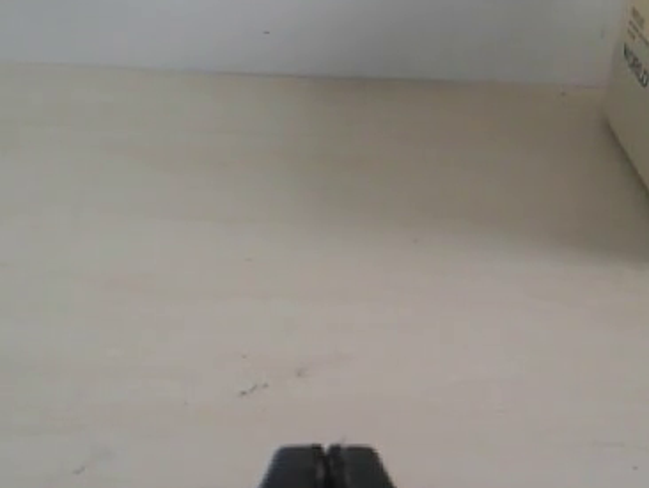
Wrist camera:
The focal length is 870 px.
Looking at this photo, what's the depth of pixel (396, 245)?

Approximately 481 mm.

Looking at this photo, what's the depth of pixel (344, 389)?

Approximately 381 mm.

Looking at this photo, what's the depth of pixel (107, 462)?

Approximately 342 mm.

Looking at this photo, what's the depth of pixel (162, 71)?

Approximately 666 mm.

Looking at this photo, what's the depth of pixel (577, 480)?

Approximately 344 mm.

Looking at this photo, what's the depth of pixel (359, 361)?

Approximately 398 mm.

